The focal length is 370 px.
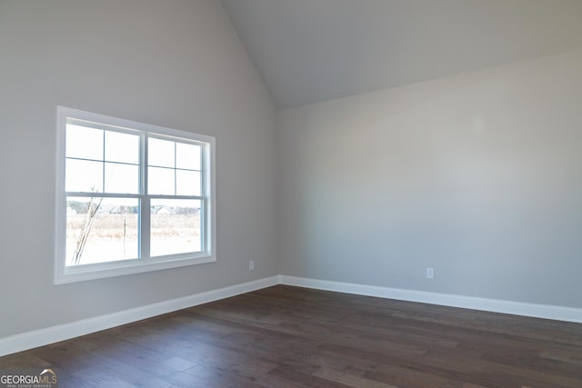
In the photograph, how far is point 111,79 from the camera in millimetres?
3654

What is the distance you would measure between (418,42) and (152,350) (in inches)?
163

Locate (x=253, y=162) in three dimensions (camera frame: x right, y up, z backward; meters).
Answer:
(-0.55, 0.46, -5.39)

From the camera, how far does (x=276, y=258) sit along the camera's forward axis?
5762 millimetres

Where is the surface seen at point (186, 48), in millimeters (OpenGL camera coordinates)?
(-1248, 1744, -4422)

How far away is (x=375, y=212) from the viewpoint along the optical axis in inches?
192

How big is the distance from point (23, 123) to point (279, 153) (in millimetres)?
3477

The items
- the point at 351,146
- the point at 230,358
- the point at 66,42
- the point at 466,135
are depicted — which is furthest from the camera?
the point at 351,146

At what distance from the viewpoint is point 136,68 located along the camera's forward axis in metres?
3.89

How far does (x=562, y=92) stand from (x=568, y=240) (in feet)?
4.94

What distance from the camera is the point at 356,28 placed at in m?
4.34

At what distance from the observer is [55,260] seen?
3.20 metres

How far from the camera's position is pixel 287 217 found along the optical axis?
5.74 m

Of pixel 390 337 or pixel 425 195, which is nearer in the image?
pixel 390 337

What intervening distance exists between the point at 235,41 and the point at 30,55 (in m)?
2.63

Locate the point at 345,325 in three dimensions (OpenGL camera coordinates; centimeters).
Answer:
(53, -129, -362)

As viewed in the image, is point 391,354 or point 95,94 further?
point 95,94

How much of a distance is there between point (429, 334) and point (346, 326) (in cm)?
76

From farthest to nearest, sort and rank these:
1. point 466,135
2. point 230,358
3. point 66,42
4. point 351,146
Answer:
point 351,146 > point 466,135 > point 66,42 > point 230,358

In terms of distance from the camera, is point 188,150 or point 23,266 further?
point 188,150

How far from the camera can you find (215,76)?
4.78 m

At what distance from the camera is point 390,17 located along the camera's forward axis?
4098mm

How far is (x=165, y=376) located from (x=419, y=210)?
3.35 metres
